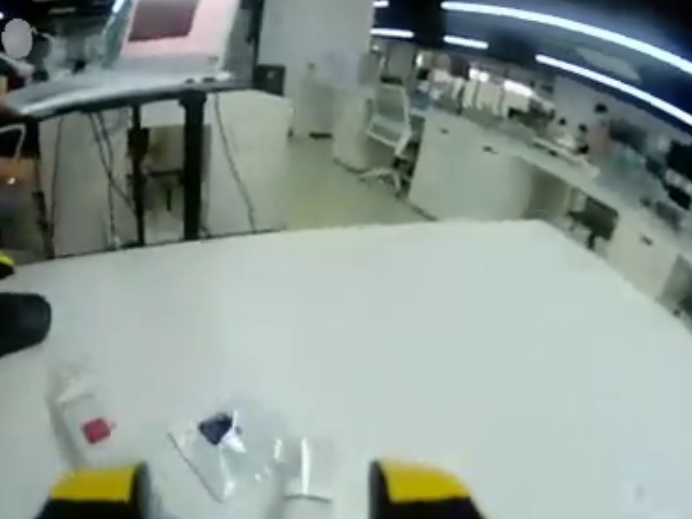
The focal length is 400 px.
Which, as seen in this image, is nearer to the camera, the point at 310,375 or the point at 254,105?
the point at 310,375

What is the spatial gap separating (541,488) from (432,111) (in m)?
3.105

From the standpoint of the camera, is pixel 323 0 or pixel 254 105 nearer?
pixel 254 105

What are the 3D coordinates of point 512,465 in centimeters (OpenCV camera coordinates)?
(13.3, 14.5, 24.6)

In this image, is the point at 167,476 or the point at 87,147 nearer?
the point at 167,476

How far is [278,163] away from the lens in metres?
1.960

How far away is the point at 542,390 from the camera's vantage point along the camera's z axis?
0.330m

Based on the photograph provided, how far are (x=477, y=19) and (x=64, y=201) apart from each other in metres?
5.200

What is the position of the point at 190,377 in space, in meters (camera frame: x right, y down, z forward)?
(-0.110, 0.085, 0.257)

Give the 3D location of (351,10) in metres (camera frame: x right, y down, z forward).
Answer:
(0.234, -3.003, 4.091)

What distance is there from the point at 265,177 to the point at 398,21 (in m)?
4.087

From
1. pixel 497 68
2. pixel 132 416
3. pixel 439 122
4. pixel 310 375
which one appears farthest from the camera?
pixel 497 68

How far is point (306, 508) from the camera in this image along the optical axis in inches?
6.52

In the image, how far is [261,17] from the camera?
14.545 ft

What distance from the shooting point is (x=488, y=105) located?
462.9 cm

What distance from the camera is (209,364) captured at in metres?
0.273

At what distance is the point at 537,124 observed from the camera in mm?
4476

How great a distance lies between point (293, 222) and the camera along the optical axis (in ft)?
7.858

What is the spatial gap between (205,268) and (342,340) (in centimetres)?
16.3

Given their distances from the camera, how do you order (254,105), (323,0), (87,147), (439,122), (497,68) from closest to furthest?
1. (87,147)
2. (254,105)
3. (439,122)
4. (323,0)
5. (497,68)

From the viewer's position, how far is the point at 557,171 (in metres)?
2.217

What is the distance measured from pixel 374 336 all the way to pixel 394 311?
5.1 centimetres

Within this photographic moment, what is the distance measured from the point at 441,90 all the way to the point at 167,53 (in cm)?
499.4
